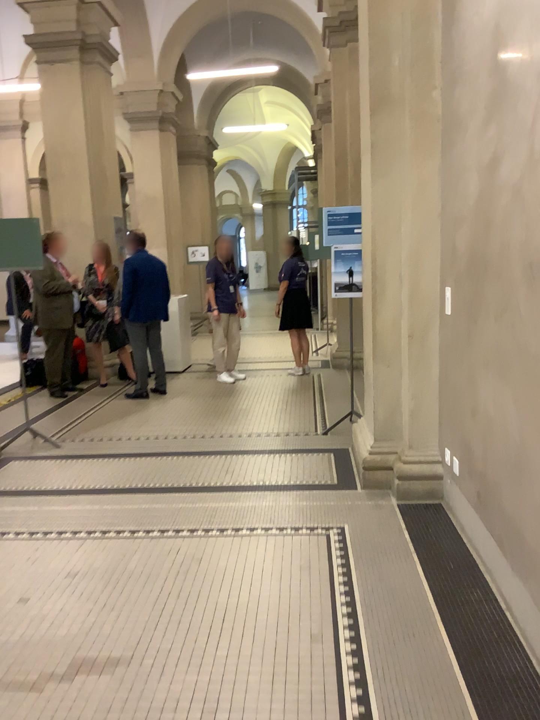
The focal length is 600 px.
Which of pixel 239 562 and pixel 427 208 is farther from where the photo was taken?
pixel 427 208

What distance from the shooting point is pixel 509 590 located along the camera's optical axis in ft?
7.72

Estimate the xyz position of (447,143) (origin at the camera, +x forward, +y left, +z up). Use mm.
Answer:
(3000, -889, 1040)

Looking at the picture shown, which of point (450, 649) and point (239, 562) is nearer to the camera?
point (450, 649)

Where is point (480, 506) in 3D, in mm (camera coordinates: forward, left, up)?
(2689, -948, -689)

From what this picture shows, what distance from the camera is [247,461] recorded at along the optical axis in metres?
4.18

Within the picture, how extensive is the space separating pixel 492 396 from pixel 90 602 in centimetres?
190

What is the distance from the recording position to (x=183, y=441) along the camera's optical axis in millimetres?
4680

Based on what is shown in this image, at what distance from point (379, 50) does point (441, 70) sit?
55cm

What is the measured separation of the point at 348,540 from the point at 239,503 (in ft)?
2.60

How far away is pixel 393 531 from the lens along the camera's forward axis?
3104 mm

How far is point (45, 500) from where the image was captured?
367 cm

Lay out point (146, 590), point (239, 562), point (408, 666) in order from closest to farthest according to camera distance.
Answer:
1. point (408, 666)
2. point (146, 590)
3. point (239, 562)

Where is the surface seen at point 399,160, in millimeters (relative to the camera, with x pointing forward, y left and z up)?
(3338, -724, 1064)

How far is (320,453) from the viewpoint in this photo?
4238 millimetres

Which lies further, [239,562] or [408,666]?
[239,562]

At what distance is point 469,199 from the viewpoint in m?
2.67

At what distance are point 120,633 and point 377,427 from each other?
2022 mm

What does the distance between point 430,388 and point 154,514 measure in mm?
1744

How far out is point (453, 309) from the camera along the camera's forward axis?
3066 millimetres

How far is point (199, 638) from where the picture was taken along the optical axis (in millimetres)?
2275

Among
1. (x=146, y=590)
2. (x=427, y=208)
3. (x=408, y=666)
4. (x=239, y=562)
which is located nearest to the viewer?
(x=408, y=666)

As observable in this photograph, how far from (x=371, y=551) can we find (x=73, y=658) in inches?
55.6
